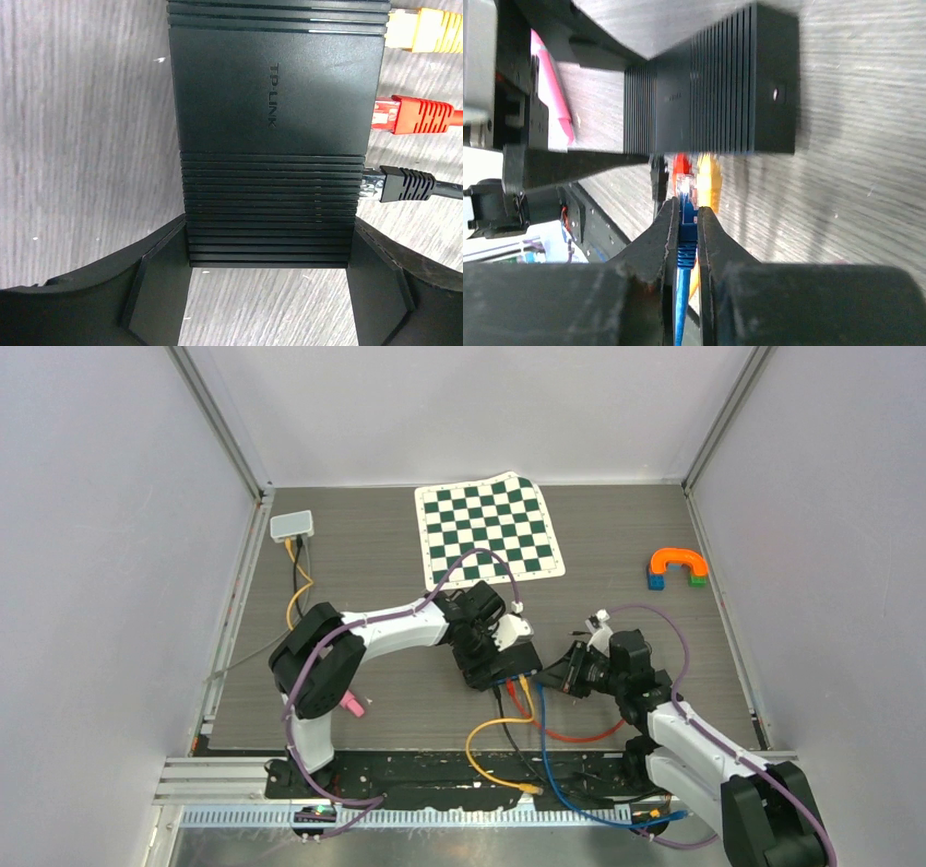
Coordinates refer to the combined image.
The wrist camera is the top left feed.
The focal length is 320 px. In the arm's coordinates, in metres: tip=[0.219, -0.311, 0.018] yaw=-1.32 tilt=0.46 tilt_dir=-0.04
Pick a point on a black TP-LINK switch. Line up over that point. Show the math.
Black TP-LINK switch: pixel (274, 112)
Where the gripper would land: (266, 220)
Gap right in the image ≈ 0.000 m
Gap up in the image ≈ 0.056 m
Image right, in the arm's axes = (cos(yaw), sin(yaw)) = (cos(-1.32), sin(-1.32)) = (0.248, -0.969)
Image up, in the arm's axes = (-sin(yaw), cos(yaw)) = (0.969, 0.248)
Move = gap right * image right + gap up * image up = 0.000 * (0.248, -0.969) + 0.056 * (0.969, 0.248) = (0.054, 0.014) m
Target = tip + move = (0.219, -0.311) + (0.054, 0.014) = (0.273, -0.297) m
Length of the move = sqrt(0.054^2 + 0.014^2) = 0.056 m
Lined up before moving (within 0.02 m)? 0.056 >= 0.02, so no
